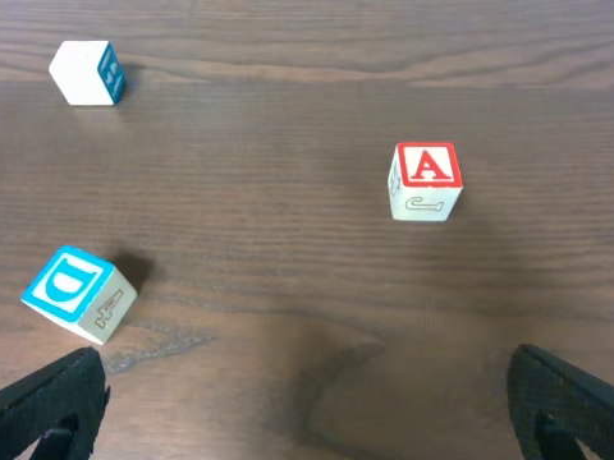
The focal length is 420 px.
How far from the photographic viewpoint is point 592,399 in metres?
0.071

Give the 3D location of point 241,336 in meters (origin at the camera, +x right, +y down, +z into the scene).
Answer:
(-0.031, 0.050, 0.193)

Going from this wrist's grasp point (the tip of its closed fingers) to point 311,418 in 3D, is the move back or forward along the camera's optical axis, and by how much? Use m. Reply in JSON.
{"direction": "forward", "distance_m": 0.081}

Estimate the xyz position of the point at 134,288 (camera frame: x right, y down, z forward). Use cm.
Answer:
(-8.6, 2.9, 20.6)

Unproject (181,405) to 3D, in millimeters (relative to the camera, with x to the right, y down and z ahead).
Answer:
(-54, 76, 178)

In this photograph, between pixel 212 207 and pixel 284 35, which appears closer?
pixel 212 207

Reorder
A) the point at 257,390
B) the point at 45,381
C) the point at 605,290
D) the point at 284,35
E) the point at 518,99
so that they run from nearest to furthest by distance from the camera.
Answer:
the point at 45,381
the point at 257,390
the point at 605,290
the point at 518,99
the point at 284,35

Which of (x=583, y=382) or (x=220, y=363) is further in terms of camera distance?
(x=220, y=363)

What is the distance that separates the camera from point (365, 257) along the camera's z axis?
0.215 meters

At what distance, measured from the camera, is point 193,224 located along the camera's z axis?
0.225m

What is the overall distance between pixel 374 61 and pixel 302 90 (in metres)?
0.059

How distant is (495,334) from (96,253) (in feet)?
0.667

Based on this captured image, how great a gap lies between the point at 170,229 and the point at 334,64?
16.7cm

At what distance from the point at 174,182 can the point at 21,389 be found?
0.182 m

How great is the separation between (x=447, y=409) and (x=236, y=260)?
4.72 inches

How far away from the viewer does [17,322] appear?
19.6 centimetres

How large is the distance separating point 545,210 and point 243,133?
0.595ft

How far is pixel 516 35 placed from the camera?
31.3 cm

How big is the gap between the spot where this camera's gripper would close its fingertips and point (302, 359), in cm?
9.6

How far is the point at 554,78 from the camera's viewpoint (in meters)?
0.287

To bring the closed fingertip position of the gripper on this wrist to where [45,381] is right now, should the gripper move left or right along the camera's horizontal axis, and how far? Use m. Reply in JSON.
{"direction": "left", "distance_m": 0.045}

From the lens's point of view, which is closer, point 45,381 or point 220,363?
point 45,381

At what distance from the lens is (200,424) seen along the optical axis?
17.4 centimetres

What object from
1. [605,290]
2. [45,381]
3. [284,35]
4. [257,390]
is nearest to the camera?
[45,381]

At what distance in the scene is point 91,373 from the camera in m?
0.088

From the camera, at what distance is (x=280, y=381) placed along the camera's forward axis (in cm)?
18.3

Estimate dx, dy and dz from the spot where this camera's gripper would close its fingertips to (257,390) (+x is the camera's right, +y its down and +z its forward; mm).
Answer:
(-20, 36, 86)
